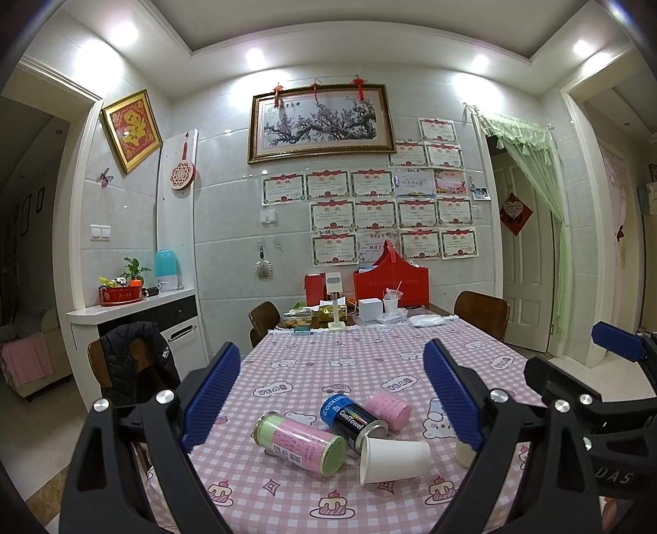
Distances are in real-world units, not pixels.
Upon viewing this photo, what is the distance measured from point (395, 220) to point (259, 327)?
1026 mm

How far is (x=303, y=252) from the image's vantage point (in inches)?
61.54

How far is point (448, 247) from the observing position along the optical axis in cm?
152.1

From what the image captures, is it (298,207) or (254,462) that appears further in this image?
(298,207)

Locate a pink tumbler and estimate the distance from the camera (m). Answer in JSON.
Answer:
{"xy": [388, 409], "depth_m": 0.379}

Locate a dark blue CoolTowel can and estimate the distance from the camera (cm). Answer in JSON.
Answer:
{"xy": [353, 419], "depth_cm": 34.1}

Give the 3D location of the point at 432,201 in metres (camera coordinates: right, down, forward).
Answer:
(0.662, -0.479, 1.505)

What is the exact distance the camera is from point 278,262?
5.163 feet

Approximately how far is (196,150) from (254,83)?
700 millimetres

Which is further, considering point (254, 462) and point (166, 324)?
point (166, 324)

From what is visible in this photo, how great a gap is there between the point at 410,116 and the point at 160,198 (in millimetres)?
1933

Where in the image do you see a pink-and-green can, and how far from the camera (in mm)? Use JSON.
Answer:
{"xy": [300, 444], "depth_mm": 290}

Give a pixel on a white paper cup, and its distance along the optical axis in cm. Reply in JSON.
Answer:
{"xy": [394, 456], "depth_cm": 25.1}

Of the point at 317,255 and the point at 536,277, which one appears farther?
the point at 536,277

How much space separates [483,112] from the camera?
1419 mm

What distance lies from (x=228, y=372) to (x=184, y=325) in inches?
63.84

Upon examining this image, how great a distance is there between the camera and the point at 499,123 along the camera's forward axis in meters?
1.413

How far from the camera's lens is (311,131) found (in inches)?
58.69

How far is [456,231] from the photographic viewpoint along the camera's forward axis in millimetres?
1511

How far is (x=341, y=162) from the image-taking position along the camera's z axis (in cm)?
151.2

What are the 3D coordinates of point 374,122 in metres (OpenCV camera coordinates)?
(0.293, -1.031, 1.467)
